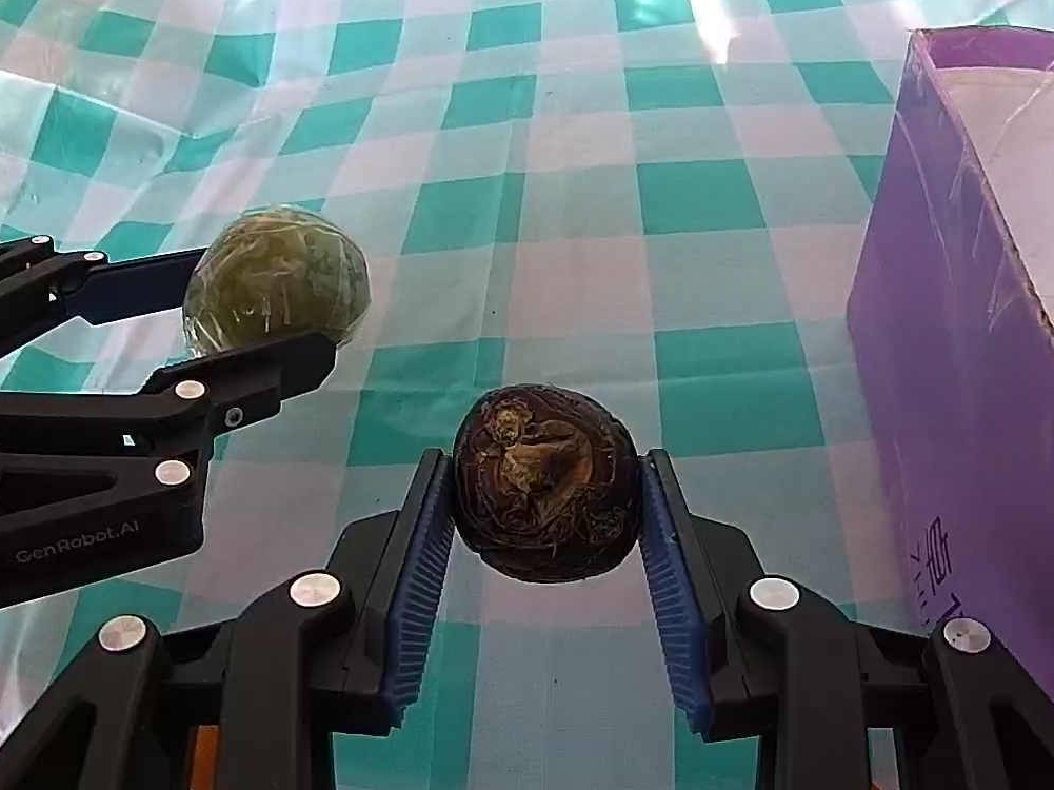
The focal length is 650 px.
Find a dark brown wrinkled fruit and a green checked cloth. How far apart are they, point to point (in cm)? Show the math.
Dark brown wrinkled fruit: pixel (542, 465), depth: about 10.7 cm
Green checked cloth: pixel (583, 70), depth: about 40.3 cm
Gap in the image plane: about 18.5 cm
Depth gap = 40.3 - 10.7 = 29.6 cm
Straight-line distance = sqrt(gap in the image plane^2 + depth gap^2) = sqrt(18.5^2 + 29.6^2) = 34.9 cm
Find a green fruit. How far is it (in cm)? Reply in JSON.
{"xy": [279, 270], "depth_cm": 16.8}
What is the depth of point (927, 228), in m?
0.146
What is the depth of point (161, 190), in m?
0.389
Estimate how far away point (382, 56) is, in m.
0.465
